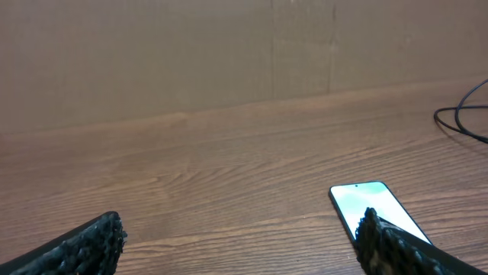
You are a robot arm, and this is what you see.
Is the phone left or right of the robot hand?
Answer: To bring the tool in line with the phone, nudge it right.
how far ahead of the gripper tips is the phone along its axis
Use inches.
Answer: To be level with the phone, the gripper must still advance 7.0 inches.
